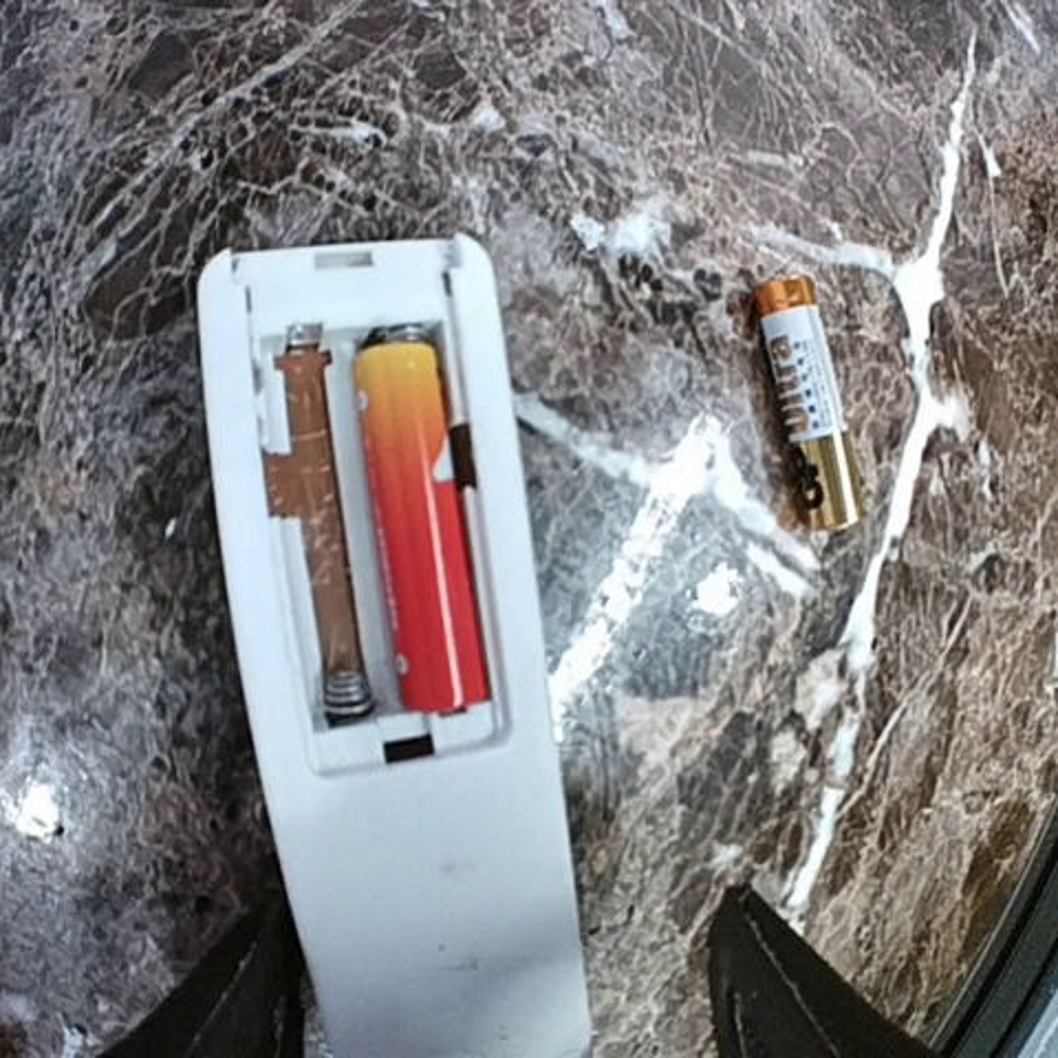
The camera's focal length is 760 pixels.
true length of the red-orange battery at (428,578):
4.4 centimetres.
